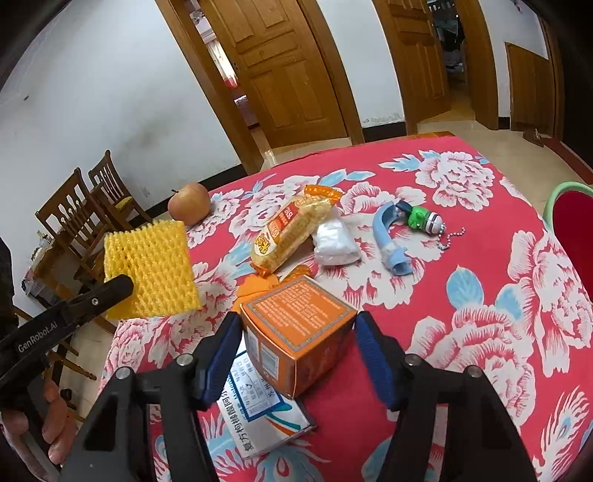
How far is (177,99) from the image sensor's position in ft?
4.076

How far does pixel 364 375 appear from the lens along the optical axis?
0.126 meters

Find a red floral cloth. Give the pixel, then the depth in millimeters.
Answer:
[482,297], 123 millimeters

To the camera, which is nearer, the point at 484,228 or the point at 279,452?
the point at 279,452

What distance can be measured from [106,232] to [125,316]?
4.879ft

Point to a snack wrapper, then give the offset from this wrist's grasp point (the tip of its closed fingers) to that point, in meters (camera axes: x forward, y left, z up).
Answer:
(289, 230), offset (0.060, 0.007, 0.059)

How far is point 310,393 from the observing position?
0.129m

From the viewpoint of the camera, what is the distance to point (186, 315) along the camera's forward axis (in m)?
0.215

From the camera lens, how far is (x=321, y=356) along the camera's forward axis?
0.105 m

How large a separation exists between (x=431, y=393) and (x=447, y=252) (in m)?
0.140

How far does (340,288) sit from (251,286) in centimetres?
7.3

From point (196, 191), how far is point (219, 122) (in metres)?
1.516

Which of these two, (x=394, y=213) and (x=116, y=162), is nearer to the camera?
(x=394, y=213)

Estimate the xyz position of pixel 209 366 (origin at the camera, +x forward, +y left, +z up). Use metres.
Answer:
(0.073, 0.032, -0.040)

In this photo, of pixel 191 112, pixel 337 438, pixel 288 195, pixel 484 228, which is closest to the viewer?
pixel 337 438

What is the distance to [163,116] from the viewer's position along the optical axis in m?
1.328

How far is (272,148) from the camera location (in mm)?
2056

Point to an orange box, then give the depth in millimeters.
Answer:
(297, 330), 102 millimeters

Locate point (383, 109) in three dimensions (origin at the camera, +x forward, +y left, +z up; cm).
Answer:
(130.7, -62.7, 107.4)

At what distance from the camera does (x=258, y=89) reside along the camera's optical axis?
5.157ft
